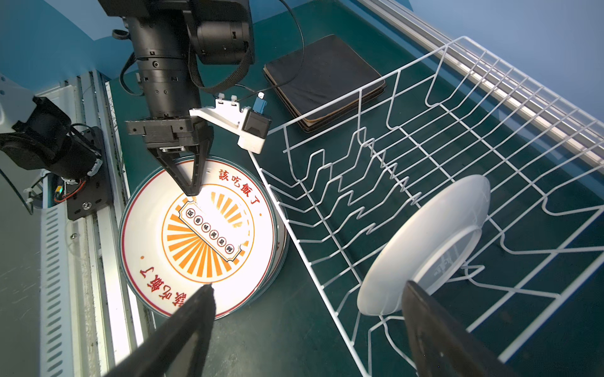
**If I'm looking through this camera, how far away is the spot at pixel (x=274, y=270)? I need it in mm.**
291 millimeters

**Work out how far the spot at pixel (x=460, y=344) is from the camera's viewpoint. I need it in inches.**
2.4 inches

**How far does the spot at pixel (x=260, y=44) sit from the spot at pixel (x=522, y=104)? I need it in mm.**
600 millimeters

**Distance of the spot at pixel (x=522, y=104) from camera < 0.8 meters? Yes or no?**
yes

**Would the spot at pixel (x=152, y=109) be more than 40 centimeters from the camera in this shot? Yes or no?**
no

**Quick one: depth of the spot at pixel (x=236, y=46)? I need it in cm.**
21.7 centimeters

